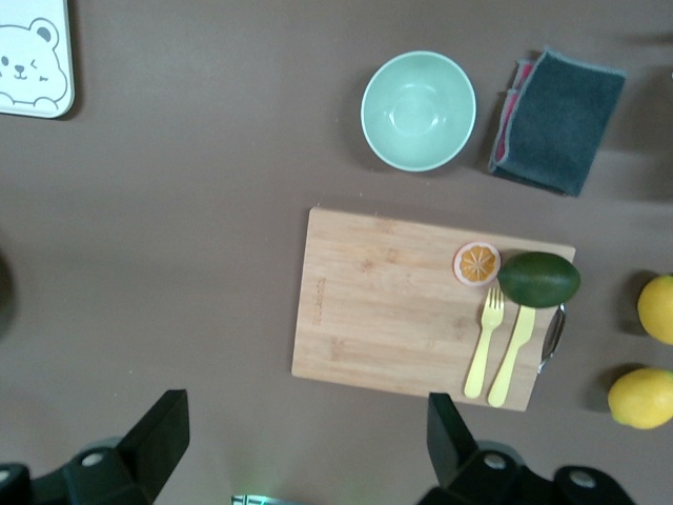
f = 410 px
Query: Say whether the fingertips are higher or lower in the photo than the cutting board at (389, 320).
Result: lower
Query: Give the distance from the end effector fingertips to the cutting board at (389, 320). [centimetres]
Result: about 38.2 cm
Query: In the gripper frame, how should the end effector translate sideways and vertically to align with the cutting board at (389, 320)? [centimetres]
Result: right: 8.1 cm / down: 7.0 cm
